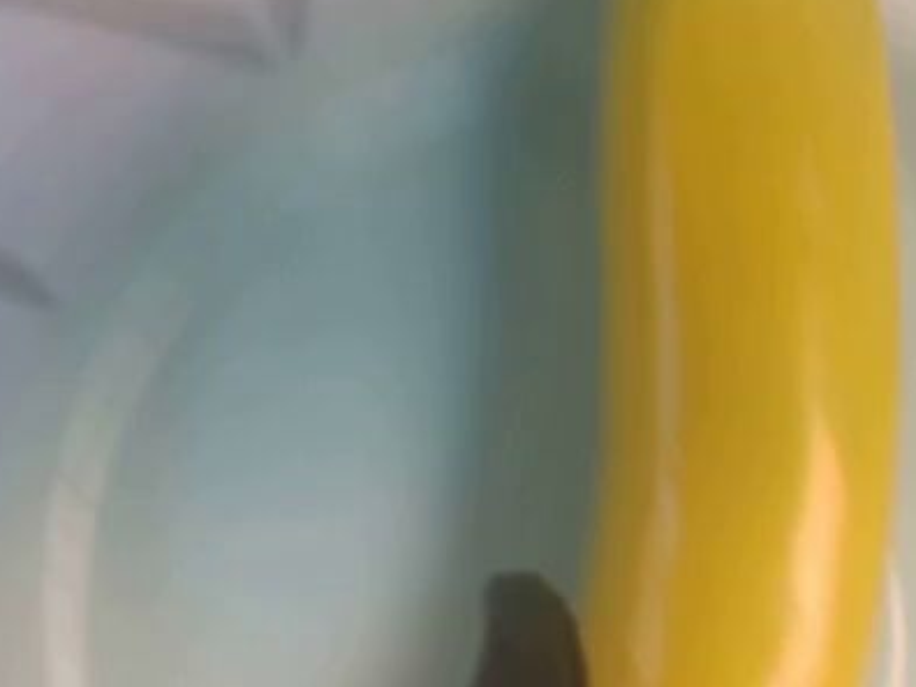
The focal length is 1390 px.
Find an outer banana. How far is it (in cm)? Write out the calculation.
Position in the image: (752, 276)
Edge pixels: (604, 384), (895, 398)
Apparent span = sqrt((895 - 604)^2 + (398 - 384)^2) = 291 px
True span: about 3.6 cm
Distance = focal length * true span / apparent span = 1390 * 3.6 / 291 = 17.2 cm
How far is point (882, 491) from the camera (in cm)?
17.6
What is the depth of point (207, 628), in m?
0.22
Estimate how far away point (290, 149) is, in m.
0.20
